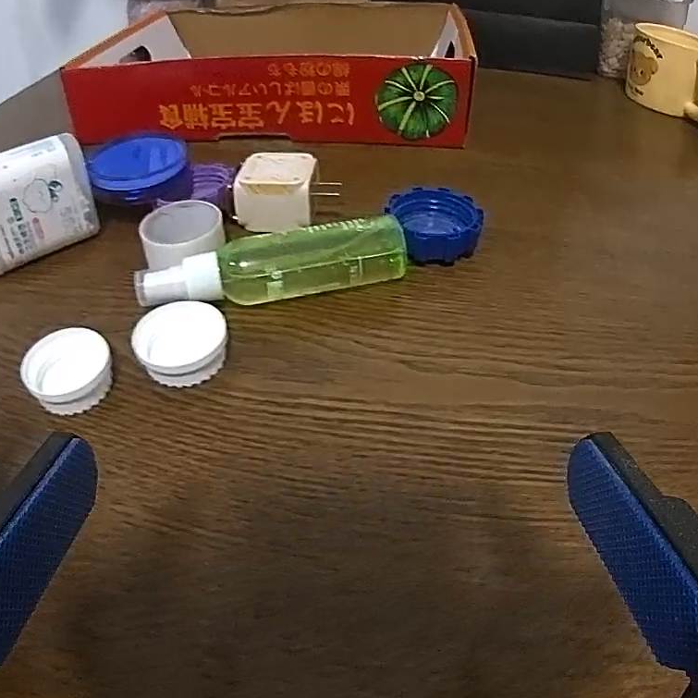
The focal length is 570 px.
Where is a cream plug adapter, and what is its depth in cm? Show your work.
Position in the image: (278, 191)
Opposite edges: (233, 192), (311, 192)
Size in the image = 311 - 233 = 78 px
Actual size ≈ 4.3 cm
Distance from the camera = focal length * actual size / size in the image = 570 * 4.3 / 78 = 31.4 cm
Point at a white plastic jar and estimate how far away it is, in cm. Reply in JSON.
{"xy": [21, 205], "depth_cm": 28.2}
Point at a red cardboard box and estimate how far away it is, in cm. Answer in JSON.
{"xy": [269, 104], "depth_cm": 40.4}
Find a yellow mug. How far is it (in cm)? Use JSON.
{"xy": [676, 83], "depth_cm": 46.3}
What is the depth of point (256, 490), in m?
0.191
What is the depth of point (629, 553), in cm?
7.7
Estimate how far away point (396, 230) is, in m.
0.268
